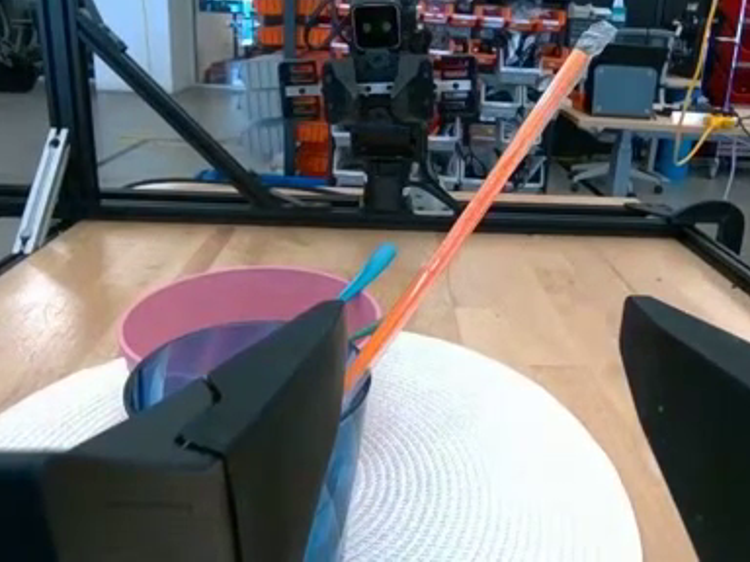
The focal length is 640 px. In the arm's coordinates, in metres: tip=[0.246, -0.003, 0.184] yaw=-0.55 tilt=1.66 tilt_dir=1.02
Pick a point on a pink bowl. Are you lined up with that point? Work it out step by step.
Pink bowl: pixel (219, 297)
Spot straight below the gripper: below the picture
Offset right in the picture ≈ -0.140 m
Offset up in the picture ≈ 0.293 m
Picture right, in the arm's axes = (cos(yaw), sin(yaw)) = (cos(-0.55), sin(-0.55)) = (0.853, -0.523)
Picture up, in the arm's axes = (-sin(yaw), cos(yaw)) = (0.523, 0.853)
Move = offset right · picture right + offset up · picture up = -0.140 · (0.853, -0.523) + 0.293 · (0.523, 0.853) = (0.034, 0.323) m
New position = tip + move = (0.246, -0.003) + (0.034, 0.323) = (0.280, 0.320) m
Length of the move = √(0.034² + 0.323²) = 0.325 m
Lined up (within 0.02 m)? 0.325 ≥ 0.02, so no
